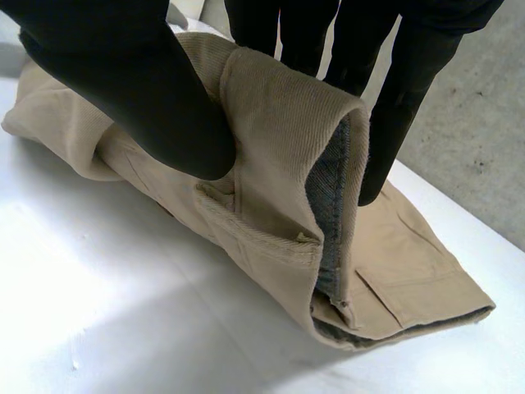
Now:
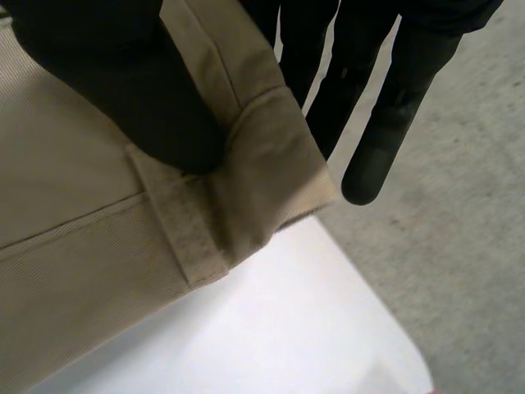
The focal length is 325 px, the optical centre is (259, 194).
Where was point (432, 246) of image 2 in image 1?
out of view
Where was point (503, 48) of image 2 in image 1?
out of view
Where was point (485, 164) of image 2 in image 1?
out of view
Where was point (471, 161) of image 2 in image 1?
out of view
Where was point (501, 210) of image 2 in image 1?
out of view
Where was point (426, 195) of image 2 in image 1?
out of view
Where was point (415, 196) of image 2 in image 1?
out of view
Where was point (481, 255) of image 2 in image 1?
out of view
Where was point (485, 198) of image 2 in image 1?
out of view
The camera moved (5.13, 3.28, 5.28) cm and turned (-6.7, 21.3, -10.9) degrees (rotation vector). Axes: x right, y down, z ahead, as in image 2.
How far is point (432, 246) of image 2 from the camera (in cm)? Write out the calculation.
In image 1: out of view, so can't triangulate
Depth: about 56.5 cm
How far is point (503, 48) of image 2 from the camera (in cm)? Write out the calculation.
In image 1: out of view, so can't triangulate
Depth: about 47.7 cm
